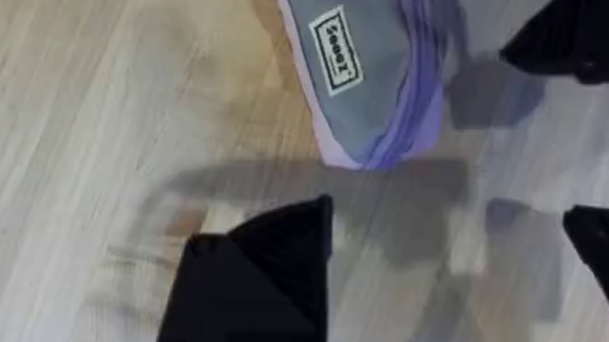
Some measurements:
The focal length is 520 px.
What's the length of the vector from the pouch at (366, 46) to the spot at pixel (490, 128) in inches? About 4.2 inches.
17 inches: is the pouch at (366, 46) farther than that from the camera? No.
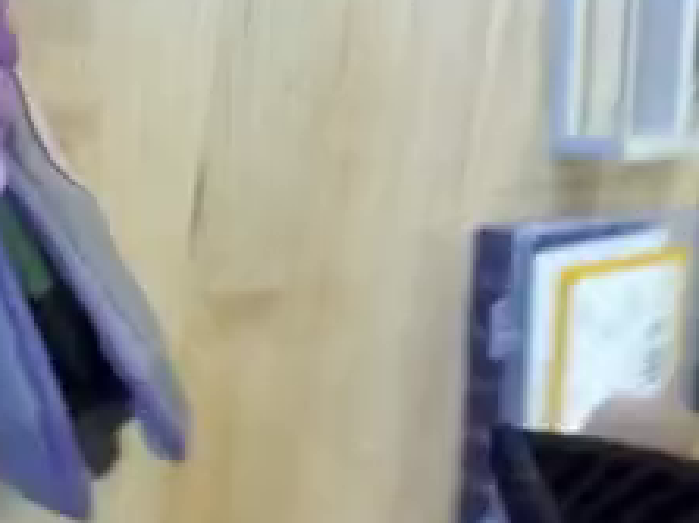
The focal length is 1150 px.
What's the length of the vector from the spot at pixel (531, 155) to the spot at pixel (214, 336) in inches? About 7.3 inches.
12 inches: is the spot at pixel (258, 26) farther than that from the camera? Yes.
